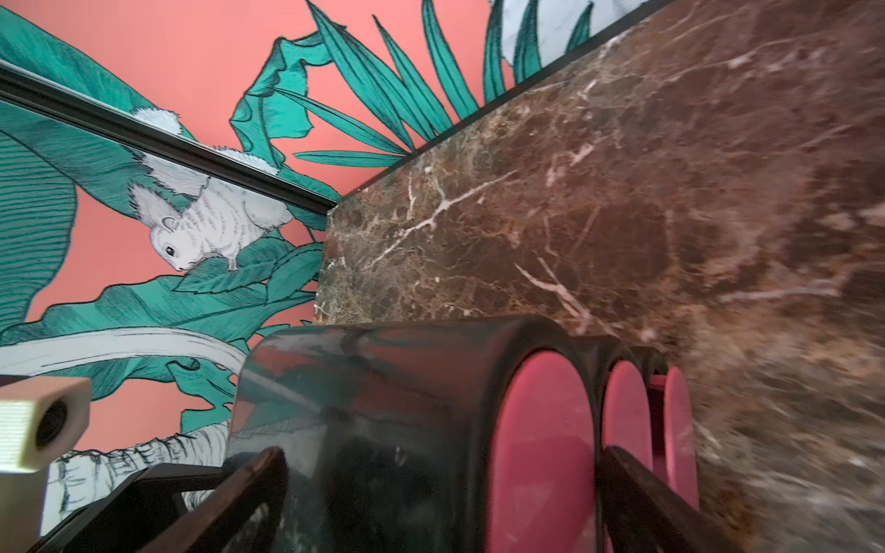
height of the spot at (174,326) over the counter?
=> 20.4 cm
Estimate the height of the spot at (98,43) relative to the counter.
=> 32.8 cm
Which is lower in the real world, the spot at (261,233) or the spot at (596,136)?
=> the spot at (596,136)
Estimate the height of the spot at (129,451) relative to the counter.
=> 22.5 cm
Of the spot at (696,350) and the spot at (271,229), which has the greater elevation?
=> the spot at (271,229)
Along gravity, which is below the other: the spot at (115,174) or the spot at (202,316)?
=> the spot at (202,316)
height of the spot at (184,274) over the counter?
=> 20.4 cm
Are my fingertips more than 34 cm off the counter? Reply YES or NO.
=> NO
